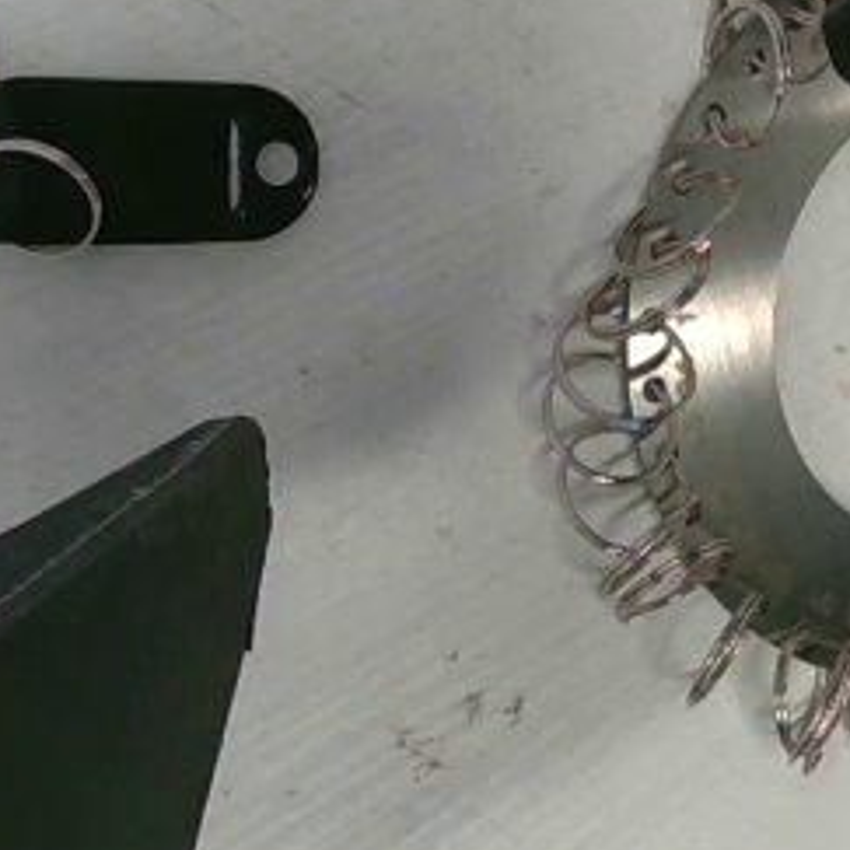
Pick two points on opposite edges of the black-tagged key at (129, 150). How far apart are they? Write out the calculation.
Real size ≈ 2.1 cm
Edges: (129, 82), (129, 243)
Size in the image = 243 - 82 = 161 px
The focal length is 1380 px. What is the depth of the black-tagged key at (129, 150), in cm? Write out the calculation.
Distance = focal length * real size / size in the image = 1380 * 2.1 / 161 = 18.0 cm
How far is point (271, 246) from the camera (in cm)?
19.6
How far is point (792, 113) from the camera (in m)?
0.229
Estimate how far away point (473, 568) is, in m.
0.220
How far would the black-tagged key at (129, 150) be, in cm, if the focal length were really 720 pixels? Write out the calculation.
Distance = focal length * real size / size in the image = 720 * 2.1 / 161 = 9.4 cm
